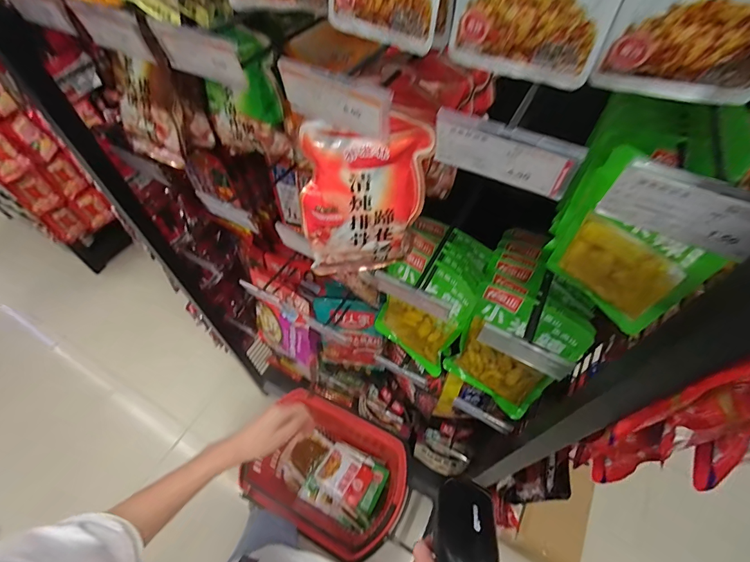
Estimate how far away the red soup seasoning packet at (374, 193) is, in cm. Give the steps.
Edges: (392, 109), (391, 263)
Actual size ~ 17.6 cm
Size in pixels = sqrt((392 - 391)**2 + (263 - 109)**2) = 154 px
Focal length ~ 370 px
Distance from the camera = focal length * actual size / size in pixels = 370 * 17.6 / 154 = 42.3 cm
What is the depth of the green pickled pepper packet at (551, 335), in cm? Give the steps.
Edges: (562, 282), (481, 390)
Actual size ~ 20.6 cm
Size in pixels = sqrt((562 - 481)**2 + (390 - 282)**2) = 135 px
Distance from the camera = focal length * actual size / size in pixels = 370 * 20.6 / 135 = 56.5 cm
